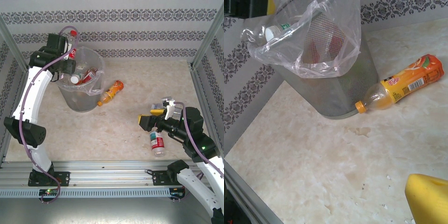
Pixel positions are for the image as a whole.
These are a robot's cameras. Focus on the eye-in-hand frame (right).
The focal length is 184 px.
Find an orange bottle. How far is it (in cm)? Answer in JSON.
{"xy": [403, 84], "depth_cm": 40.9}
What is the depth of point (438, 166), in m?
0.322
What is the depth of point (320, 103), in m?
0.484
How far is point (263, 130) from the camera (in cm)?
70.9
